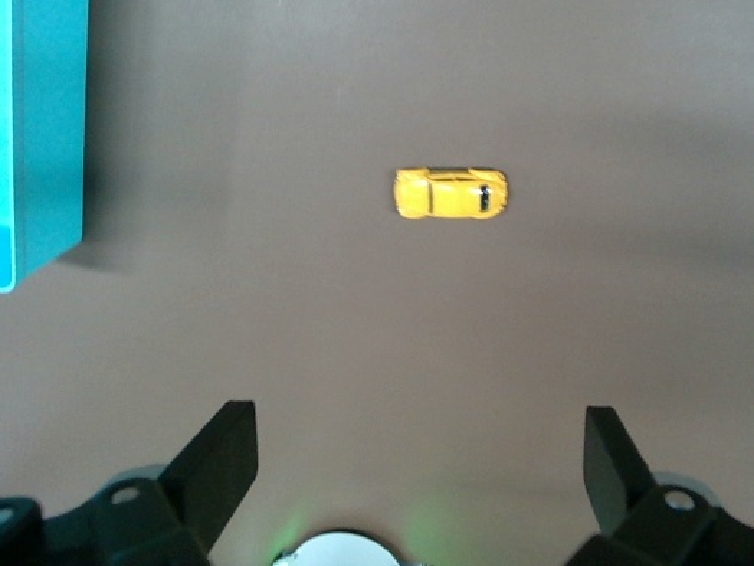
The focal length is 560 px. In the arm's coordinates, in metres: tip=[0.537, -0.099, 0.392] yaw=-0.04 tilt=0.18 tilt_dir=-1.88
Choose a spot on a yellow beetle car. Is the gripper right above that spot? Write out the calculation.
Yellow beetle car: pixel (452, 193)
Going straight down, the gripper lands at: (463, 189)
Gap right in the picture ≈ -0.011 m
Gap up in the picture ≈ -0.002 m
Picture right, in the arm's axes = (cos(yaw), sin(yaw)) = (cos(-0.04), sin(-0.04)) = (0.999, -0.040)
Picture up, in the arm's axes = (-sin(yaw), cos(yaw)) = (0.040, 0.999)
Move = gap right × picture right + gap up × picture up = -0.011 × (0.999, -0.040) + (-0.002) × (0.040, 0.999) = (-0.011, -0.002) m
Goal = tip + move = (0.537, -0.099) + (-0.011, -0.002) = (0.526, -0.101) m
Distance to move = √((-0.011)² + (-0.002)²) = 0.011 m
Lined up (within 0.02 m)? 0.011 < 0.02, so yes
